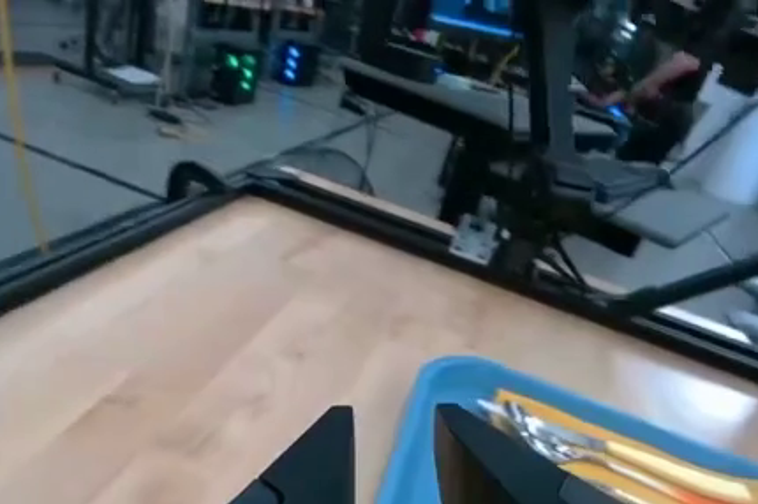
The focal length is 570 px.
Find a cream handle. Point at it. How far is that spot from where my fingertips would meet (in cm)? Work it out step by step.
Where the fingertips would meet: pixel (389, 423), depth ≈ 11.0 cm
Cream handle: pixel (705, 483), depth ≈ 44.2 cm
Forward = object depth − fingertip depth = 44.2 − 11.0 = 33.2 cm
Right of the fingertips ≈ 27.9 cm
Down from the fingertips ≈ 10.6 cm
Total distance = √(forward² + right² + down²) = √(33.2² + 27.9² + 10.6²) = 44.6 cm
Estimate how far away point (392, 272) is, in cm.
68.2
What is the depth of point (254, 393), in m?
0.43
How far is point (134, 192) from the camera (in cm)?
306.1
